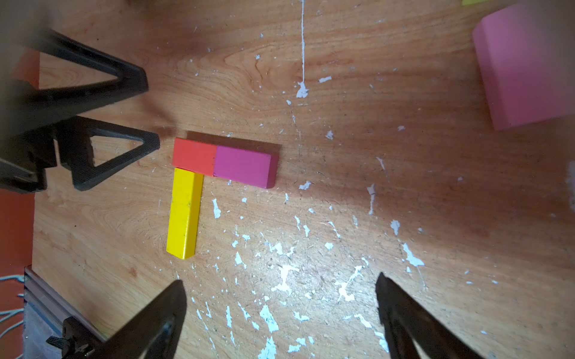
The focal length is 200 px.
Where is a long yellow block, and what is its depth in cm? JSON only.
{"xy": [188, 181], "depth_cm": 21.7}
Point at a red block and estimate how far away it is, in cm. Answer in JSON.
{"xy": [194, 155], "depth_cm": 21.1}
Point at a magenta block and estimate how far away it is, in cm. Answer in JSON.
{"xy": [250, 167], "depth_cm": 18.2}
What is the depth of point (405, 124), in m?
0.146
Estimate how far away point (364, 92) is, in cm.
15.7
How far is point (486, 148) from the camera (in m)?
0.128
